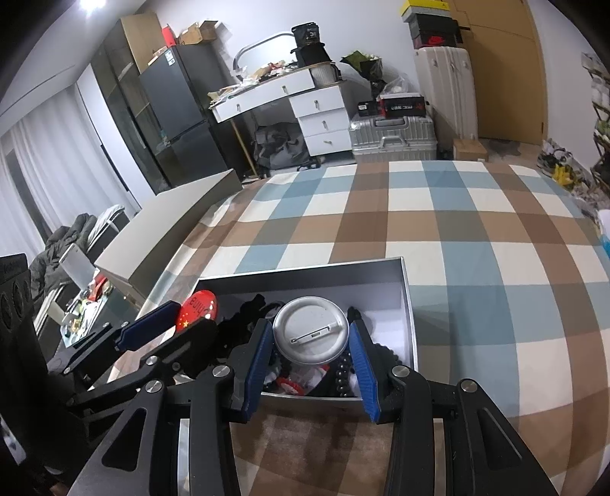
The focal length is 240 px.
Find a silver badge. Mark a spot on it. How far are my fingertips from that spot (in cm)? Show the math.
Where the fingertips would meet: pixel (314, 329), depth: about 12.9 cm
Silver badge: pixel (311, 330), depth: about 12.7 cm
Ahead = object depth - fingertip depth = 12.7 - 12.9 = -0.2 cm
Right of the fingertips: about -0.2 cm
Down from the fingertips: about 0.0 cm
Straight-line distance = sqrt(ahead^2 + right^2 + down^2) = sqrt((-0.2)^2 + (-0.2)^2 + 0.0^2) = 0.3 cm
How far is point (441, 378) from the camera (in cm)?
14.5
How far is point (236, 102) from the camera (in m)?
1.318
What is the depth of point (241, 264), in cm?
31.6
